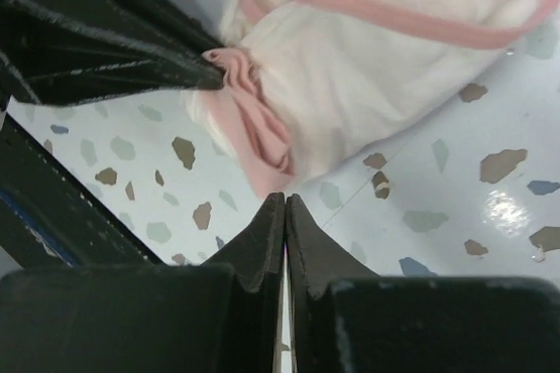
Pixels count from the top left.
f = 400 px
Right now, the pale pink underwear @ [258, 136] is 4.1 centimetres from the gripper tips.
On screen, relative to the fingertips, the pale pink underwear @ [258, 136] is higher.
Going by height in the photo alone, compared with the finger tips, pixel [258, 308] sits lower.
